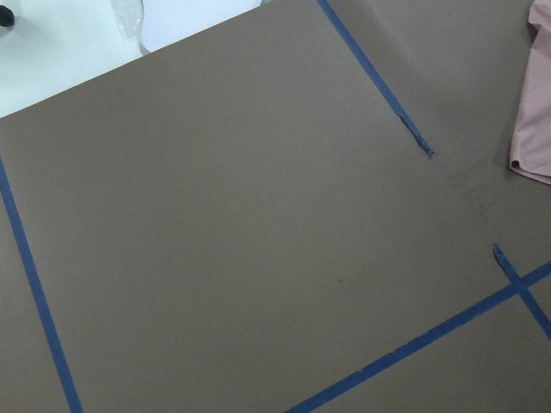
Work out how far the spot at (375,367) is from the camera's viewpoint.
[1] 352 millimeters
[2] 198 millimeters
1
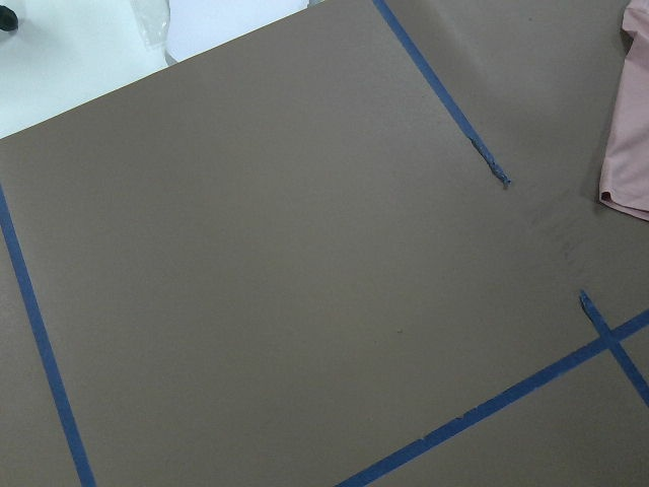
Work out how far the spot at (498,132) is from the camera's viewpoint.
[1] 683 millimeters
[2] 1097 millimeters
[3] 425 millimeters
3
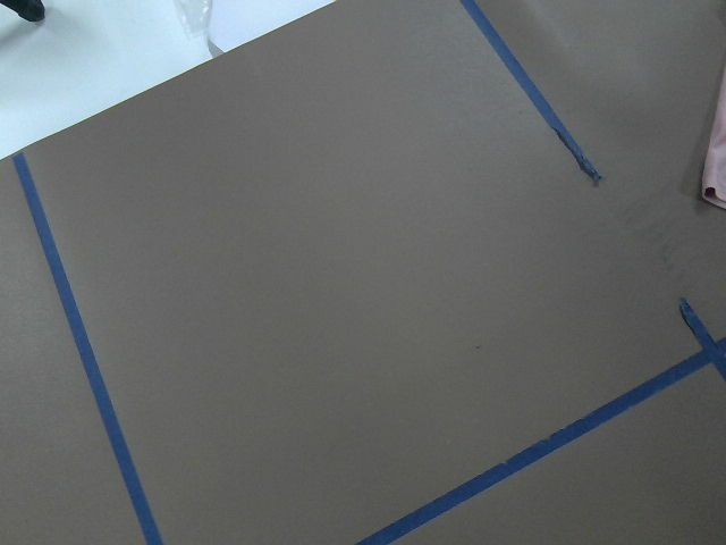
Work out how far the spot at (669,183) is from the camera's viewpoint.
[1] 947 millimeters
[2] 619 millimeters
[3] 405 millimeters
3
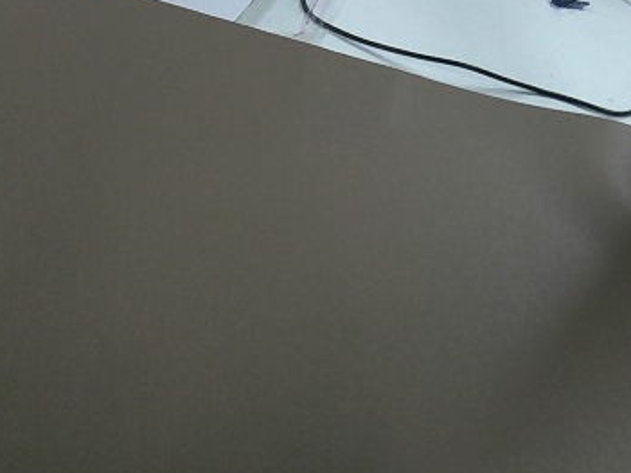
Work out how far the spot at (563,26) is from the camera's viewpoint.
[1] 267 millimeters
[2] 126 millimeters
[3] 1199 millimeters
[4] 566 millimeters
4
